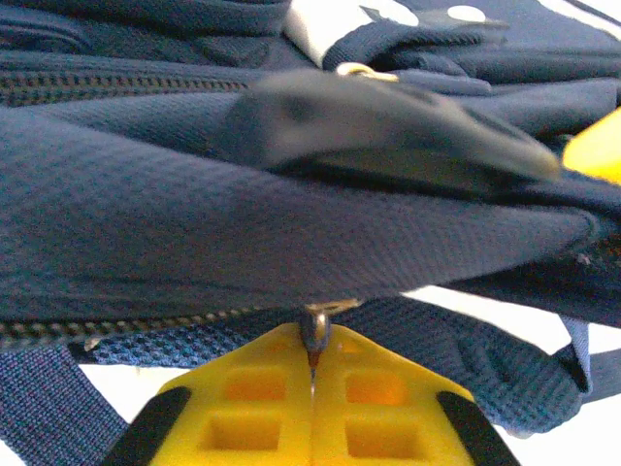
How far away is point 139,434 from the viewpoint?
0.173 ft

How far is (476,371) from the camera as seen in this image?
153 mm

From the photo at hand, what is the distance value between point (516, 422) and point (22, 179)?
175 millimetres

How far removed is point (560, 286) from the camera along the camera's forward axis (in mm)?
67

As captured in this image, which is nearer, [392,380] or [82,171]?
[82,171]

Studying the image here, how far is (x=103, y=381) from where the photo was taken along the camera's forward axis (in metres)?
0.117

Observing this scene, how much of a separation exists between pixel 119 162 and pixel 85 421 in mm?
97

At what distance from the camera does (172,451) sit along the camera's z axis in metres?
0.050

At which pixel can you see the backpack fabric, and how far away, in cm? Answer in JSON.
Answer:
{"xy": [243, 223], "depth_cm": 4.6}

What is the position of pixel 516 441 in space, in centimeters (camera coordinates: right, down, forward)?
(9.9, 10.0, 17.9)

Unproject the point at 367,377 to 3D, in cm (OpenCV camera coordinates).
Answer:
(1.1, 2.7, 7.1)

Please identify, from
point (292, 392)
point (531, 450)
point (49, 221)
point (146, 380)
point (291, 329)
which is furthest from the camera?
point (531, 450)

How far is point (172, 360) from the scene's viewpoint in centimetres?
11.1

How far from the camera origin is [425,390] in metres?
0.064

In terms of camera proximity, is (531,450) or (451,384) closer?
(451,384)

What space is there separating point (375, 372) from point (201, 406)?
31mm

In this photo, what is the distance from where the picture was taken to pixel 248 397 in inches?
2.83
